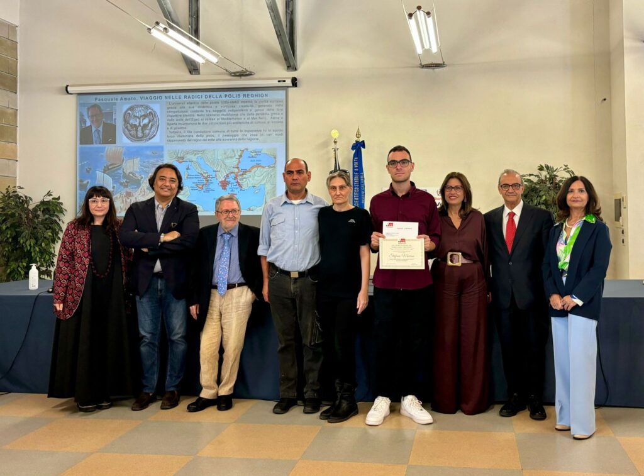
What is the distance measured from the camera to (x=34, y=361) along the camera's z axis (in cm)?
415

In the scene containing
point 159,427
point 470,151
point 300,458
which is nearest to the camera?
point 300,458

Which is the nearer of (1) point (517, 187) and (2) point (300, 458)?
(2) point (300, 458)

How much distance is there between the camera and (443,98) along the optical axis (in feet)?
23.9

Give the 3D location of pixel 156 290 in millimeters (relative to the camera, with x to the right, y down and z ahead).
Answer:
(-1050, 336, 3709)

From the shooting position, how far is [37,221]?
7.74 m

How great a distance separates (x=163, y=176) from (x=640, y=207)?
521cm

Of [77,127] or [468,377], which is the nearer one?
[468,377]

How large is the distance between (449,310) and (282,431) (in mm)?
1215

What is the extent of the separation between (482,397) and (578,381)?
2.03ft

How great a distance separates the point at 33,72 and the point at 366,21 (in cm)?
468

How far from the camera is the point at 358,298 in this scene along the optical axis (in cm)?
349

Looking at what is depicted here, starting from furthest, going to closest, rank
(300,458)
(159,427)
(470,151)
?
(470,151) → (159,427) → (300,458)

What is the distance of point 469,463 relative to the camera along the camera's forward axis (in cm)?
275

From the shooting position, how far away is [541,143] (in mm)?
7094

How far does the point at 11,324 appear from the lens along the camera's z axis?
416 cm

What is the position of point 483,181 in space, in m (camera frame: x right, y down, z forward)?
(2.00, -0.70, 7.24)

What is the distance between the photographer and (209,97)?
25.4ft

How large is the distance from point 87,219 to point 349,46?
4.80 m

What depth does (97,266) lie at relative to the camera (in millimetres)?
3699

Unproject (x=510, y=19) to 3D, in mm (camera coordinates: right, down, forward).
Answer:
(2329, -2689, 7184)

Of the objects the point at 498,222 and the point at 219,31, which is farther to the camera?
the point at 219,31

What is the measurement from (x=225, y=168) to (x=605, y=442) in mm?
5812
